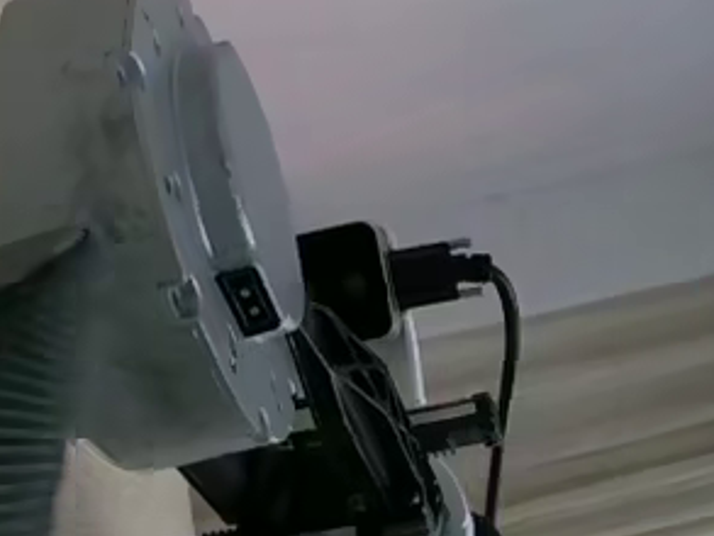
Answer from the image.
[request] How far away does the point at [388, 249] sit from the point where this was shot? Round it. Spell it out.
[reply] thirty-two centimetres
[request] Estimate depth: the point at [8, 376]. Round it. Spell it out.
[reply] eight centimetres
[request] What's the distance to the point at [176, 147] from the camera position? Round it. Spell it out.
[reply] fifteen centimetres
